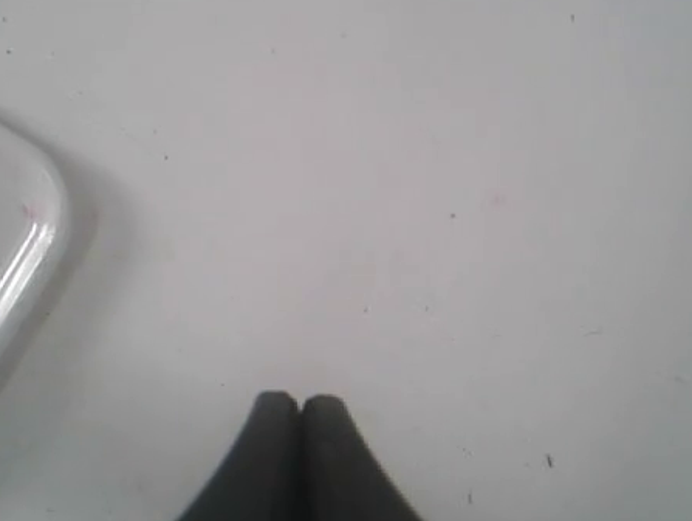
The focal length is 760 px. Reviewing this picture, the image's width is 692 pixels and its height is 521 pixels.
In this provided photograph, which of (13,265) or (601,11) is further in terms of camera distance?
(601,11)

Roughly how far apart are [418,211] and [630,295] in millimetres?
90

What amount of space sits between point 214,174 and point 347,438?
0.217 m

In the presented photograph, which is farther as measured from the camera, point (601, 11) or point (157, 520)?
point (601, 11)

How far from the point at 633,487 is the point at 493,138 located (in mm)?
147

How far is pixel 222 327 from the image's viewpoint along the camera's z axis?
0.989ft

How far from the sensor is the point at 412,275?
1.008ft

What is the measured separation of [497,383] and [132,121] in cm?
17.9

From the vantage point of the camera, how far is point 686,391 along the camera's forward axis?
31.2cm

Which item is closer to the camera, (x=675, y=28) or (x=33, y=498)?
(x=33, y=498)

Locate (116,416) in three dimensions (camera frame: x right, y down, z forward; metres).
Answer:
(-0.090, 0.061, 0.297)

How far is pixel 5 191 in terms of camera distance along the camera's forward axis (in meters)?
0.296

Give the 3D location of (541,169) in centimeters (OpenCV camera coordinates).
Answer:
(7.8, -3.6, 31.3)

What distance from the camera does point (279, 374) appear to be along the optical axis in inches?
11.89

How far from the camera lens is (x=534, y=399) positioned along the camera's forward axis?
1.010 feet

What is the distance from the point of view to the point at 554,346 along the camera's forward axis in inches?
12.19

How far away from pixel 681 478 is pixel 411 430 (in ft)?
0.350

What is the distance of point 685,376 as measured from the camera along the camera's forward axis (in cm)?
31.3

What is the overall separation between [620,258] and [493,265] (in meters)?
0.050

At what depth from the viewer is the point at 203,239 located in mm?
303

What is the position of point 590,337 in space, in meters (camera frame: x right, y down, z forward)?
(0.097, 0.030, 0.311)
